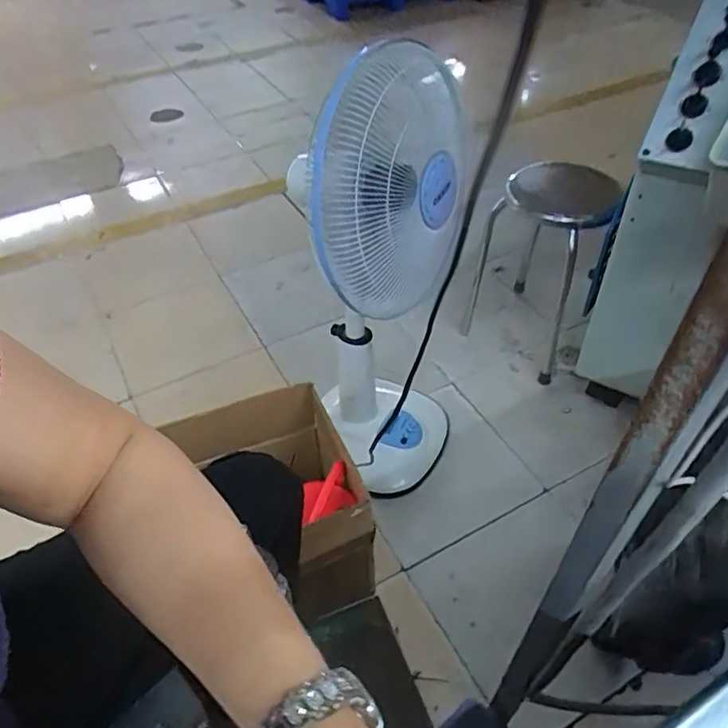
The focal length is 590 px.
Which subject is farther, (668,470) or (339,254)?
(339,254)

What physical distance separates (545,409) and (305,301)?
0.72 meters

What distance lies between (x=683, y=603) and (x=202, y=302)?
1668 mm

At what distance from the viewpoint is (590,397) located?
1566mm

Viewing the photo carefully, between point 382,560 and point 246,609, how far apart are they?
110.4 centimetres

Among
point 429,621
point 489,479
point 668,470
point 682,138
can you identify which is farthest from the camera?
point 489,479

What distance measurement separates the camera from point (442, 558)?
1.32 metres

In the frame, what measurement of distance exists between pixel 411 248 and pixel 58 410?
82.5 centimetres

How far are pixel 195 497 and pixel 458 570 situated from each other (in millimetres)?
1115

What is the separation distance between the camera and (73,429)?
29.7cm

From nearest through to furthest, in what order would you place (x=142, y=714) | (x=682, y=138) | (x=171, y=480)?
(x=171, y=480)
(x=142, y=714)
(x=682, y=138)

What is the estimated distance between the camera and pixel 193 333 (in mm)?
2050

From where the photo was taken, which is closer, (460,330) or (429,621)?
(429,621)

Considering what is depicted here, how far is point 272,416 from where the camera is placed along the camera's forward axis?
1213 mm

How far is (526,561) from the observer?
1.30 metres

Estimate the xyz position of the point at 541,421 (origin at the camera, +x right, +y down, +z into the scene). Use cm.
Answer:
(47.1, 15.3, 157.1)

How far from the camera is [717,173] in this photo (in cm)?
97.3

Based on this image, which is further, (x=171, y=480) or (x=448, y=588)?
(x=448, y=588)

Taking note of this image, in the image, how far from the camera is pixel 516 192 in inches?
61.22

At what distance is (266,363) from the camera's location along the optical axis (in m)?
1.81

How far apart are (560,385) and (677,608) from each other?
0.79m

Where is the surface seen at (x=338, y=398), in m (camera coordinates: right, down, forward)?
(-0.067, 0.090, 1.531)

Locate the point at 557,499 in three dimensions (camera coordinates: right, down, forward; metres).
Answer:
(0.456, 0.321, 1.398)
